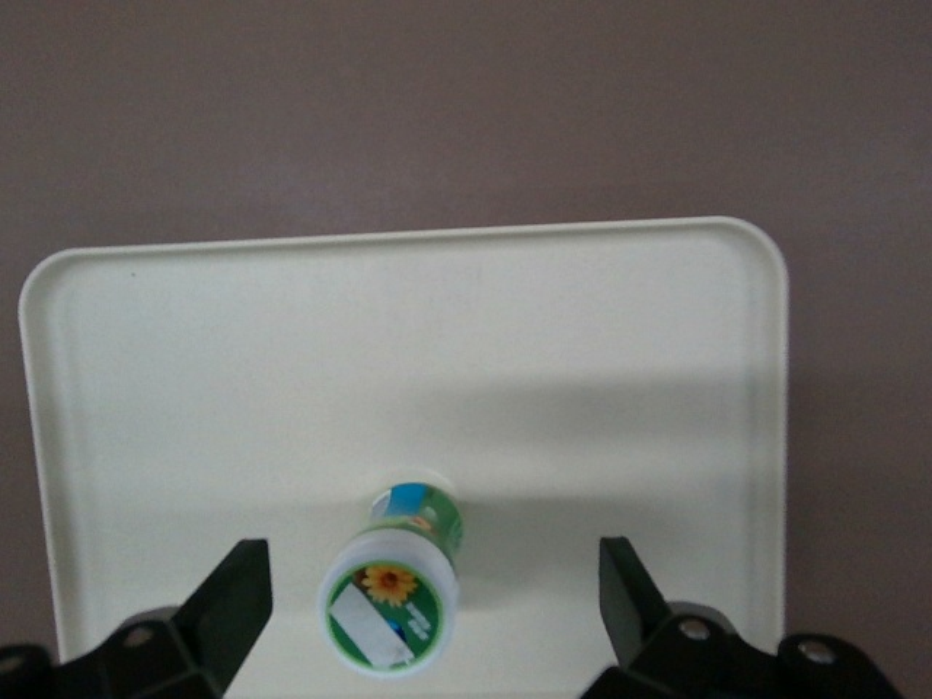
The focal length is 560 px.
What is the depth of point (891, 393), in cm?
28.4
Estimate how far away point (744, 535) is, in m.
0.291
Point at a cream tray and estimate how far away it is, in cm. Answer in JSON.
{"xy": [612, 379], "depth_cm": 28.8}
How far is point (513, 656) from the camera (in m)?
0.302
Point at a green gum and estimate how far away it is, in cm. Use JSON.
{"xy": [391, 584], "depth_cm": 21.7}
